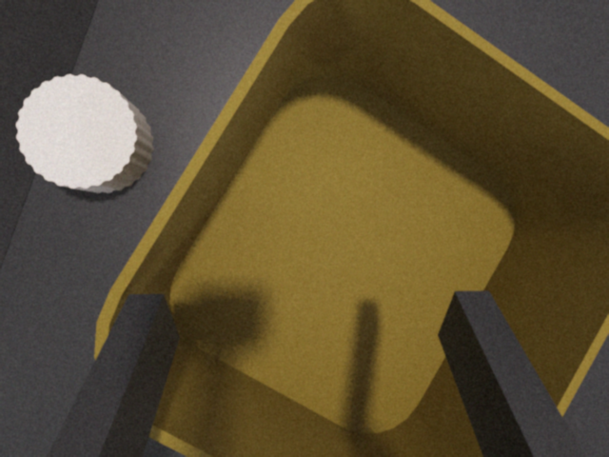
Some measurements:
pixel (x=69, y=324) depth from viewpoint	19.7 cm
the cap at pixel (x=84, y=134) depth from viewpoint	17.2 cm
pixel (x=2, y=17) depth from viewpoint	49.8 cm
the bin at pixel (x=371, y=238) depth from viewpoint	21.2 cm
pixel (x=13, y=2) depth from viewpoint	50.7 cm
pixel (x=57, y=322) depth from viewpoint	19.7 cm
